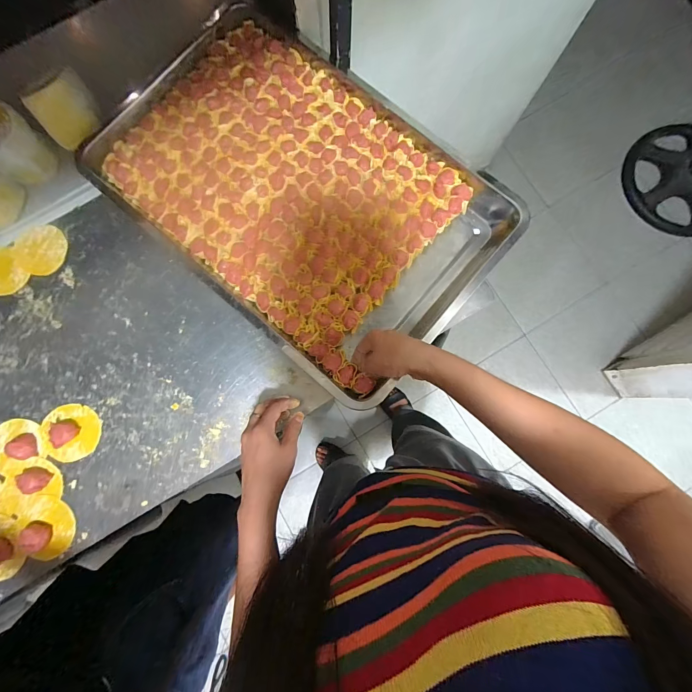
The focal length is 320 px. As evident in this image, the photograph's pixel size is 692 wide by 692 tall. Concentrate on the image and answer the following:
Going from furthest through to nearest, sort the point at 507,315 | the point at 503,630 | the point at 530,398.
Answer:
the point at 507,315 > the point at 530,398 > the point at 503,630

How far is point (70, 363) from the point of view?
485mm

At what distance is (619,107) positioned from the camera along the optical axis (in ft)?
4.369

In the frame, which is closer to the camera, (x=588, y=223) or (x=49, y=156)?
(x=49, y=156)

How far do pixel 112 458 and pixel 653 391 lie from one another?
1.507 m

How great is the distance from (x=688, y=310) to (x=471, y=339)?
77.5 cm

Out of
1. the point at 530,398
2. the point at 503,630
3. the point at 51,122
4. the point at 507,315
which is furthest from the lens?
the point at 507,315

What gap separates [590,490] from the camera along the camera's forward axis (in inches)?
10.82

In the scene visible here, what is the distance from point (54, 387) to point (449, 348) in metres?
1.212

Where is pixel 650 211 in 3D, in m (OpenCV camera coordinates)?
(1.293, -0.570, 1.420)

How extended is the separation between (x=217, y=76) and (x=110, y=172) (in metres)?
0.226

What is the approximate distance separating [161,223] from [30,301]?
24.6 cm

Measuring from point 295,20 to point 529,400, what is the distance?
632 mm

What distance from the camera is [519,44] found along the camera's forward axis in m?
0.819

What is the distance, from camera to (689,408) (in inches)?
50.38

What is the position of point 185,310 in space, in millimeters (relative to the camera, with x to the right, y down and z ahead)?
(-252, -55, 498)

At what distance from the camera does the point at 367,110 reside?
0.508 m

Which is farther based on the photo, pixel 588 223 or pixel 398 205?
pixel 588 223

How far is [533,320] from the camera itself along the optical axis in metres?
1.338

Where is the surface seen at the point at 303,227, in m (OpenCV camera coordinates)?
(-0.064, -0.178, 0.487)

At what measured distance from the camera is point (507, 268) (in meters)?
1.322

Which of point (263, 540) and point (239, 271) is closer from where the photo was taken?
point (263, 540)

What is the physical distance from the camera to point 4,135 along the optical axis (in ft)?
1.535
